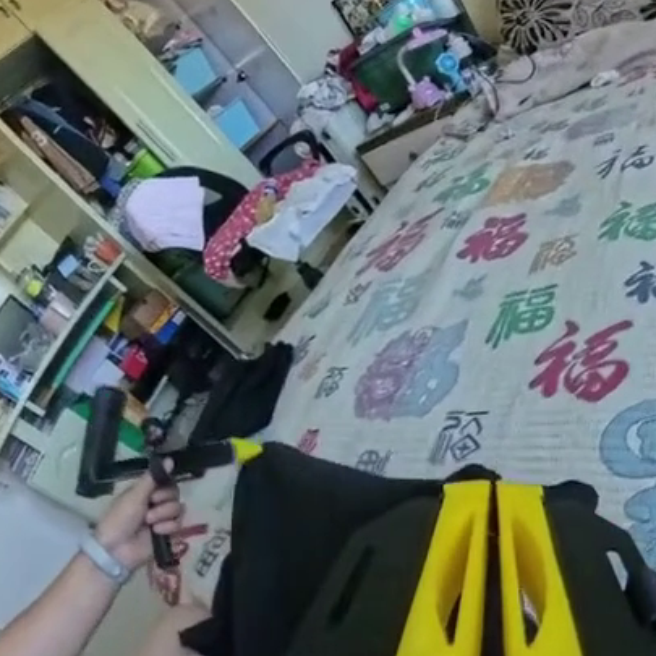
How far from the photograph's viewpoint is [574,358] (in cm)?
41.4

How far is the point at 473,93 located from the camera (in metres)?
1.56

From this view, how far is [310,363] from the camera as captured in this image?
0.84m

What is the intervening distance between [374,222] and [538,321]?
0.79m

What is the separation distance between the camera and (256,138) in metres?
2.85

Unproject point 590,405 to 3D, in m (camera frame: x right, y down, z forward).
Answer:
(0.234, 0.060, 0.360)

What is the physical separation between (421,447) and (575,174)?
1.854ft

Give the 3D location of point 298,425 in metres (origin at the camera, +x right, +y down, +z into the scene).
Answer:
(-0.048, 0.147, 0.719)

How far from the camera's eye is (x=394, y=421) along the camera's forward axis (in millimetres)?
550

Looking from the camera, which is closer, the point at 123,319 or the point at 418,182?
the point at 418,182

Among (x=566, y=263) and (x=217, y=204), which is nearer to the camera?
(x=566, y=263)

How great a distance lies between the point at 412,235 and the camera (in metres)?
0.96

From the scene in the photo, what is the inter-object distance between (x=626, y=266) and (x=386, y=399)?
34.3 centimetres

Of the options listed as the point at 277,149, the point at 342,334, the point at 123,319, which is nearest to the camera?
the point at 342,334

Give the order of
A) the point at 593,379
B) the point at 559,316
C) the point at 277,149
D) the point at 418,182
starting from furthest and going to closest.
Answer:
the point at 277,149
the point at 418,182
the point at 559,316
the point at 593,379

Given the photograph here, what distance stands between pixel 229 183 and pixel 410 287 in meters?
1.47

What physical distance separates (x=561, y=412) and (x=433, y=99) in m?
1.71

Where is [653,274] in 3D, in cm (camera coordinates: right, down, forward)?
(34.1, -8.4, 42.2)

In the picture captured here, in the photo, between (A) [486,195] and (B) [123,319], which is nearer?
(A) [486,195]

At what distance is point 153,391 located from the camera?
8.855 ft

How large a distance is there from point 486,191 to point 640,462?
2.318 feet

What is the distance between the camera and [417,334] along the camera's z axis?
0.66m

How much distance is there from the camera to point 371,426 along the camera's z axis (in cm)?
57.7
